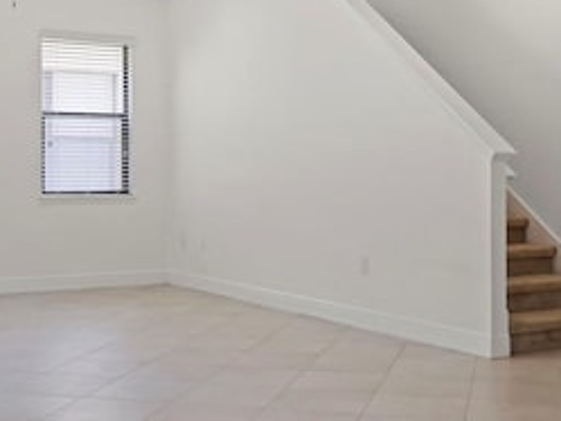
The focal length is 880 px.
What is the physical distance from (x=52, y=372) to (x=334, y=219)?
7.86 ft

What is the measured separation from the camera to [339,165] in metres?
6.25

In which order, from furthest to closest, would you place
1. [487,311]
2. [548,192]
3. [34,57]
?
1. [34,57]
2. [548,192]
3. [487,311]

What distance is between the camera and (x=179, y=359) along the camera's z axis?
16.7ft

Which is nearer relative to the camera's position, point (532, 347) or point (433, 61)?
point (532, 347)

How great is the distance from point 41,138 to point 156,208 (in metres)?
1.28

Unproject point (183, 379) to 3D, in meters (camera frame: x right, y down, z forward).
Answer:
(-0.51, 0.88, 4.59)

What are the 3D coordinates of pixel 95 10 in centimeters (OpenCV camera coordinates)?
(-173, -188, 809)

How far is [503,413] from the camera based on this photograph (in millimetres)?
3997

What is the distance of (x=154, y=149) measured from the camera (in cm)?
840

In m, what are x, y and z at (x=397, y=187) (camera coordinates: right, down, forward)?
(0.77, -0.15, 5.78)

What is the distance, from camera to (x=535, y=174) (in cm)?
627

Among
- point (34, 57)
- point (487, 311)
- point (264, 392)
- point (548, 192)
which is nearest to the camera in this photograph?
point (264, 392)

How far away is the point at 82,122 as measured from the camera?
813 centimetres

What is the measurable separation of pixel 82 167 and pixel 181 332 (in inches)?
111

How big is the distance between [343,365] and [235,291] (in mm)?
2607

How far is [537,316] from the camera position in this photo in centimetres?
548

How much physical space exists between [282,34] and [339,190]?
1.37 metres

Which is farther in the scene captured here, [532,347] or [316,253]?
[316,253]

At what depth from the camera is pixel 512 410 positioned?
4.04 m

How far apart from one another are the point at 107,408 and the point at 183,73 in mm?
4681

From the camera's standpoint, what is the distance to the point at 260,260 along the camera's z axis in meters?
7.10
